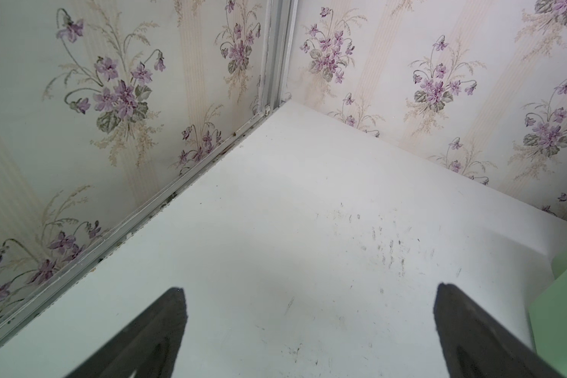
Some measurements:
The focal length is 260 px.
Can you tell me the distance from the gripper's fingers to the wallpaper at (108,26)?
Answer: 29.8cm
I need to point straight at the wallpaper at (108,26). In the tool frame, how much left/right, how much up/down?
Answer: 19.6cm left, 8.0cm up
